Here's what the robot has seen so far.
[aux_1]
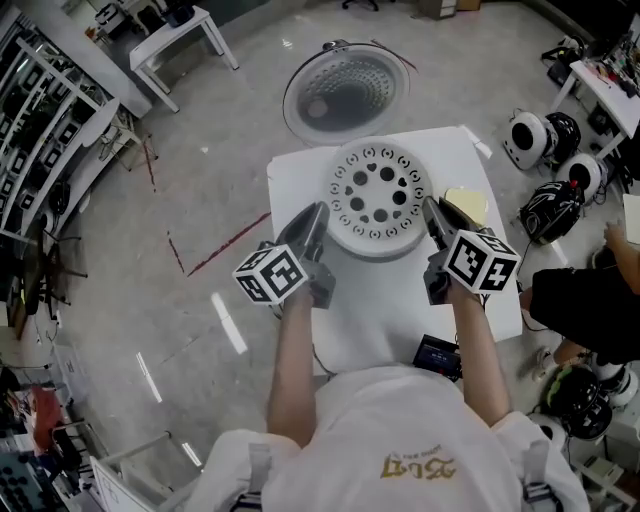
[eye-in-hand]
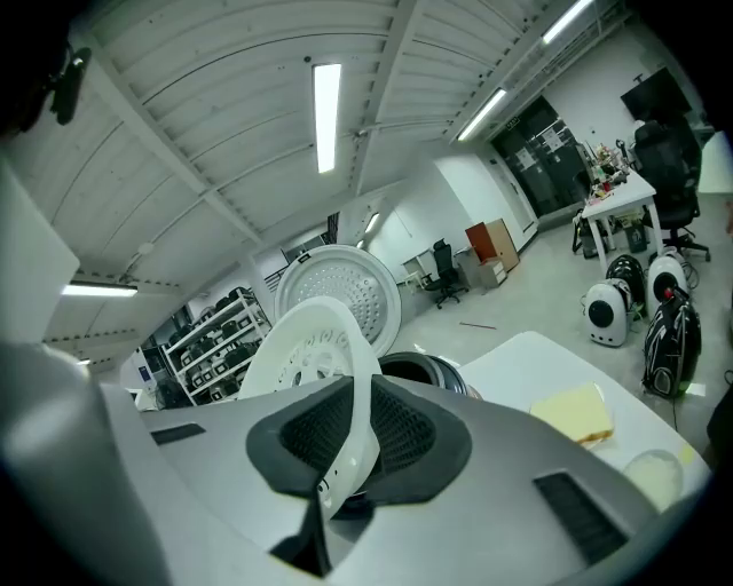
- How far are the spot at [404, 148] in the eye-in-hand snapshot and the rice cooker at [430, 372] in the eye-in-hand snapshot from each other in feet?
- I'd say 12.2 feet.
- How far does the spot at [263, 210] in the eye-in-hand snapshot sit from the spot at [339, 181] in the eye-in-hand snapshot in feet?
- Roughly 4.6 feet.
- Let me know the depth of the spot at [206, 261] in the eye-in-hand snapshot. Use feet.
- I'd estimate 8.1 feet.
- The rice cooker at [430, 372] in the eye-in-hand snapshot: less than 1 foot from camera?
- yep
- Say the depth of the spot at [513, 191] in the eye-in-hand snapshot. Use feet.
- Estimated at 9.8 feet.
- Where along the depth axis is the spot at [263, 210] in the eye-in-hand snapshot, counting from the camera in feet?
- 7.8 feet or so.
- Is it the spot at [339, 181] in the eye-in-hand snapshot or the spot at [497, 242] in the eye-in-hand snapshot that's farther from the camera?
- The spot at [339, 181] in the eye-in-hand snapshot, by depth.
